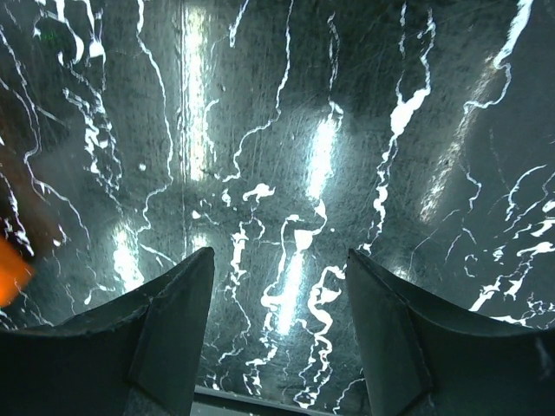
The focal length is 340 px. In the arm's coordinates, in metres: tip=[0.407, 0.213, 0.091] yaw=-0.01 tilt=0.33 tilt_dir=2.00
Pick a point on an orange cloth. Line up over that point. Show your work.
Orange cloth: at (16, 273)
Where the gripper would land: (296, 174)
Offset right in the image: about -0.244 m
Offset up in the image: about -0.103 m
Image right, in the arm's axes = (cos(yaw), sin(yaw)) = (cos(-0.01), sin(-0.01)) = (1.000, -0.010)
Image up, in the arm's axes = (-sin(yaw), cos(yaw)) = (0.010, 1.000)
Move = offset right * image right + offset up * image up = -0.244 * (1.000, -0.010) + (-0.103) * (0.010, 1.000) = (-0.245, -0.101) m
Target = tip + move = (0.407, 0.213) + (-0.245, -0.101) = (0.162, 0.112) m
Length of the move = sqrt((-0.245)^2 + (-0.101)^2) = 0.265 m
Lined up to begin with (within 0.02 m)? 0.265 >= 0.02, so no
